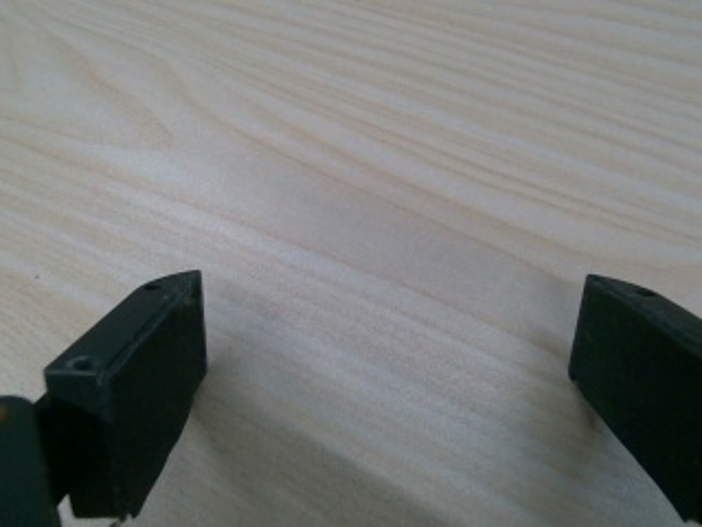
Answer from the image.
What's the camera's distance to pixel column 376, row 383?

Roughly 0.102 m

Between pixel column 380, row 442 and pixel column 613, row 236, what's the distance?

Roughly 0.078 m

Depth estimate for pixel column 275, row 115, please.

Roughly 0.140 m

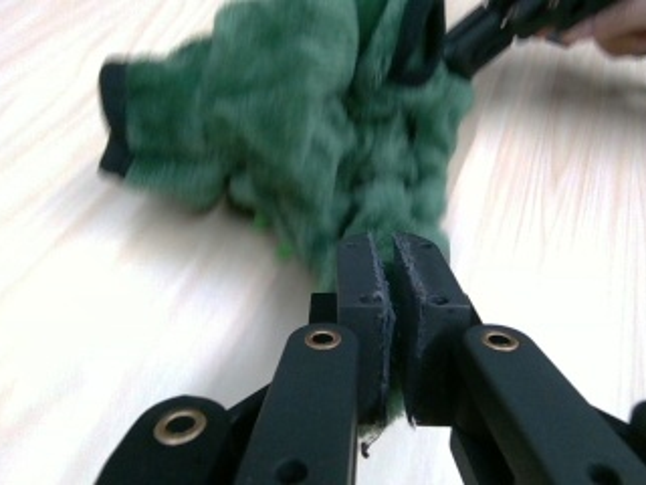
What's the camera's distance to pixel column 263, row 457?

Roughly 0.051 m

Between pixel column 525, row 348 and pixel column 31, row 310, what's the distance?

Roughly 0.197 m

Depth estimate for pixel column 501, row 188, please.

Roughly 0.256 m

